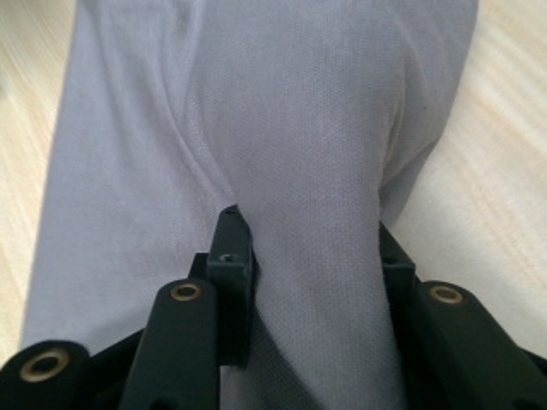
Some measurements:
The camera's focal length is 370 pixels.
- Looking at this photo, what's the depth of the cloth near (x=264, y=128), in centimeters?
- approximately 9.0 cm
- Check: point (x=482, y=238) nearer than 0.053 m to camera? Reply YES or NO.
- NO
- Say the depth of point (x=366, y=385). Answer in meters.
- approximately 0.070 m
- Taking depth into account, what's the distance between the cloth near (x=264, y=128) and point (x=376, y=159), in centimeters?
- approximately 2.7 cm
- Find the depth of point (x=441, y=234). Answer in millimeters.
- approximately 127 mm
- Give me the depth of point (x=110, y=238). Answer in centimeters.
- approximately 13.7 cm
